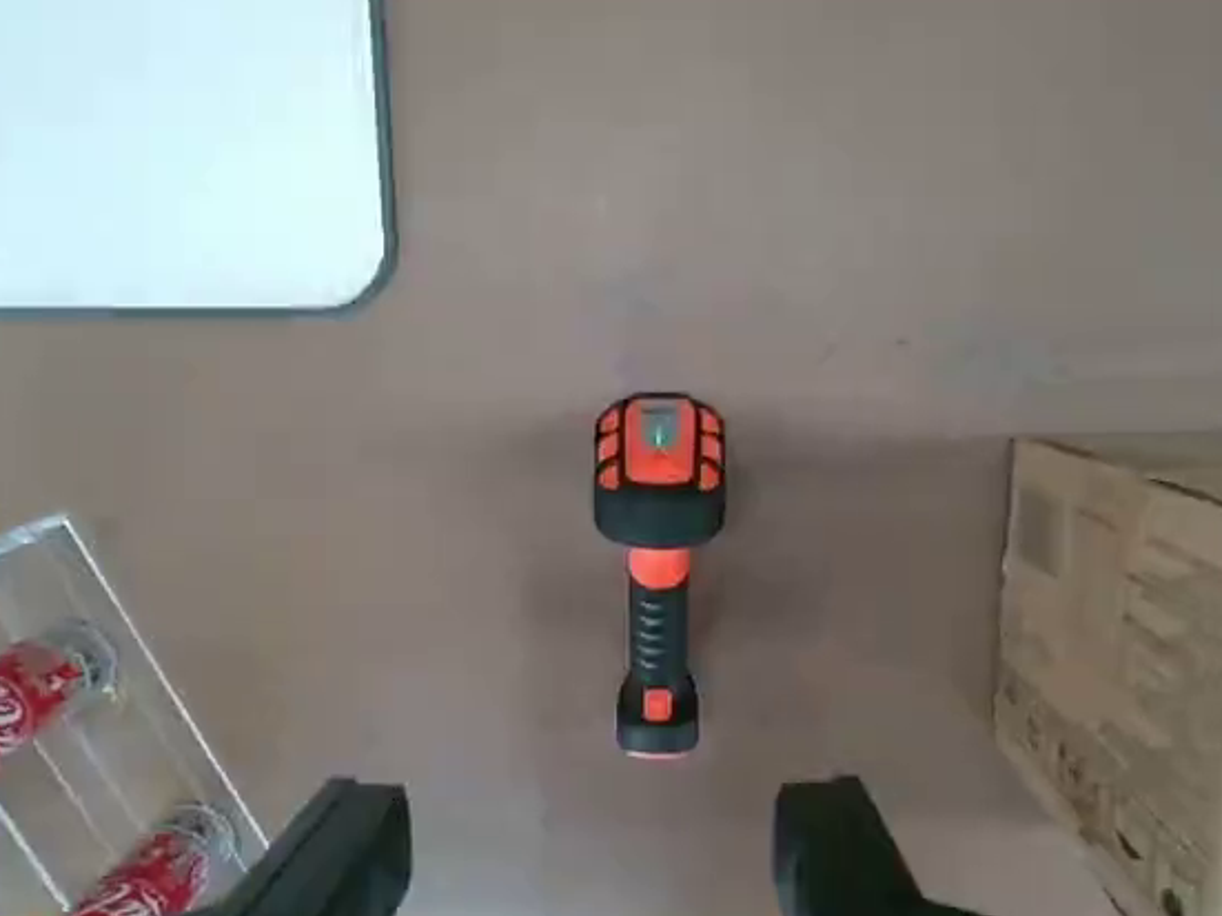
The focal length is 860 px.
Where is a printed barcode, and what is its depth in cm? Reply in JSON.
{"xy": [1036, 511], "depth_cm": 47.0}
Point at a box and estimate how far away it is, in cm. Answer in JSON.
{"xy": [1174, 695], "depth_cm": 34.4}
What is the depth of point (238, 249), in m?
0.484
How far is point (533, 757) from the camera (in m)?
0.560
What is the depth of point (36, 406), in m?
0.510
